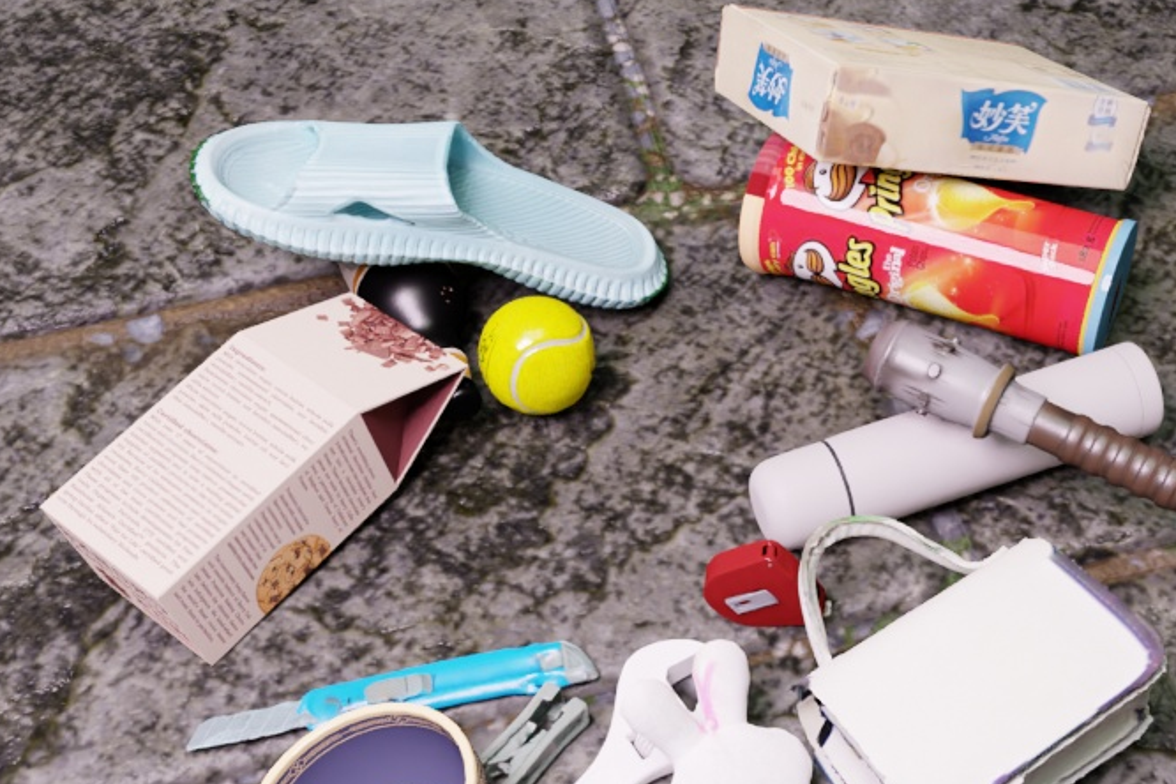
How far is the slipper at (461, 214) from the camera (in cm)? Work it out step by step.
Edge pixels: (192, 165), (660, 247)
True size across the line of sight ≈ 27.1 cm
Size in the image = sqrt((660 - 192)^2 + (247 - 165)^2) = 475 px
Focal length ≈ 1620 px
Depth = focal length * true size / size in the image = 1620 * 27.1 / 475 = 92.4 cm
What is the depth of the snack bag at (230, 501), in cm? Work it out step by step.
Edge pixels: (121, 596), (410, 328)
True size across the line of sight ≈ 21.0 cm
Size in the image = sqrt((410 - 121)^2 + (596 - 328)^2) = 394 px
Depth = focal length * true size / size in the image = 1620 * 21.0 / 394 = 86.3 cm
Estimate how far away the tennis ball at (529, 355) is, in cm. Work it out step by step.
Edge pixels: (536, 294), (536, 416)
True size across the line of sight ≈ 6.8 cm
Size in the image = 416 - 294 = 122 px
Depth = focal length * true size / size in the image = 1620 * 6.8 / 122 = 90.3 cm
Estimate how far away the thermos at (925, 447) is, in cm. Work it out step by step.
Edge pixels: (753, 512), (1161, 382)
True size across the line of sight ≈ 22.9 cm
Size in the image = sqrt((1161 - 753)^2 + (512 - 382)^2) = 428 px
Depth = focal length * true size / size in the image = 1620 * 22.9 / 428 = 86.7 cm
